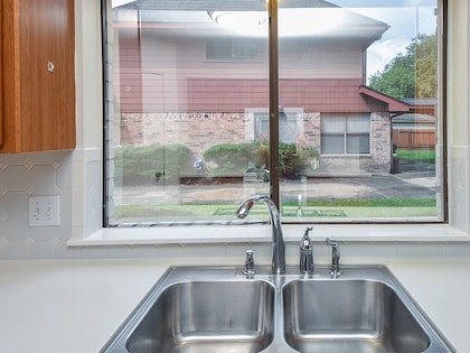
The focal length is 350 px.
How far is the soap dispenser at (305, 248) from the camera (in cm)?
136.8
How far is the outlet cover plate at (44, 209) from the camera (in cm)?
141.8
